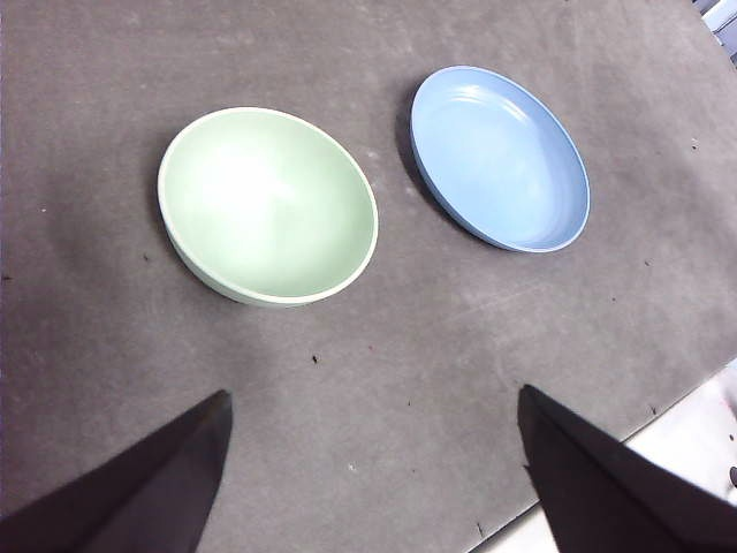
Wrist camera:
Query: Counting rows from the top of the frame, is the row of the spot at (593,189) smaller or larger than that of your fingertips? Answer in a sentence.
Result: The row number is smaller for the spot at (593,189).
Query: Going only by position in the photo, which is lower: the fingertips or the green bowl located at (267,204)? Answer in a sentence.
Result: In the photo, the fingertips appear lower than the green bowl located at (267,204).
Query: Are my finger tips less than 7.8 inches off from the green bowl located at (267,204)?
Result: No
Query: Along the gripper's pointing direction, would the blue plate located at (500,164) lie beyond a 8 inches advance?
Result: Yes
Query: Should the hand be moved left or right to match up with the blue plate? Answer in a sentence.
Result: In the photo, the blue plate is found to the right of the gripper.
